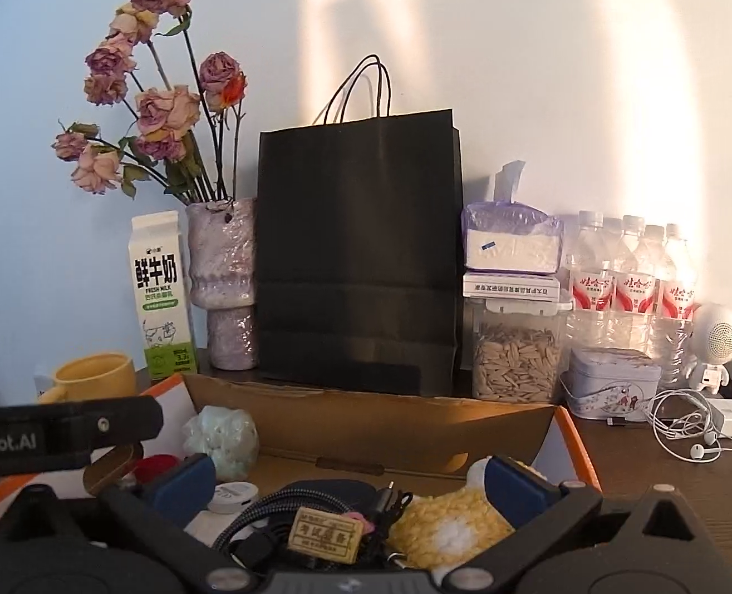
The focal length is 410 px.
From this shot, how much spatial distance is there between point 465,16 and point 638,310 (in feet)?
1.512

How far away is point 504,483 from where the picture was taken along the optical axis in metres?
0.107

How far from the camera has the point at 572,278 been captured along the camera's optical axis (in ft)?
1.536

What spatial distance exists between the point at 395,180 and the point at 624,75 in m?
0.373

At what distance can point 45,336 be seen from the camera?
0.914 m

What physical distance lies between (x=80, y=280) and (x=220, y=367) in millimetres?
546

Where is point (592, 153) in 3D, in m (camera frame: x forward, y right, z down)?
(0.469, 0.297, -0.201)

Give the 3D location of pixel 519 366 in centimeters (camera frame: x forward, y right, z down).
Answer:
(42.9, 16.9, 7.2)

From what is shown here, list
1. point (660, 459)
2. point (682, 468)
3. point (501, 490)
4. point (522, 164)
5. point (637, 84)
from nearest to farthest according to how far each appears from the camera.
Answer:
point (501, 490)
point (682, 468)
point (660, 459)
point (522, 164)
point (637, 84)

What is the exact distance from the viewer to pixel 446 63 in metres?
0.507

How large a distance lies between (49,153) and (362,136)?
886 mm

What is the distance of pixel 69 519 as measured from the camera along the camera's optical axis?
0.056 m

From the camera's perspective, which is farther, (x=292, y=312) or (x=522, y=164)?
(x=292, y=312)

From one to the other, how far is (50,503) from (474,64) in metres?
0.610

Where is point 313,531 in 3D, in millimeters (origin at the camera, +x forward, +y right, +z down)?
(165, -24, 106)

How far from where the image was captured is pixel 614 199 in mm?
470

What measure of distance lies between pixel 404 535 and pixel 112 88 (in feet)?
2.121

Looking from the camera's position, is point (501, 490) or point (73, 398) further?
point (73, 398)

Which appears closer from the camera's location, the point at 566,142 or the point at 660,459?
the point at 660,459

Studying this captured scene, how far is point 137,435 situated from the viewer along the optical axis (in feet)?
0.449

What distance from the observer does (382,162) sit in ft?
1.502

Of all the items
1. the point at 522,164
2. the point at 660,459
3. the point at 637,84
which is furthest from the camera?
the point at 637,84

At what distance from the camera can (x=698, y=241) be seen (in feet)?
1.429
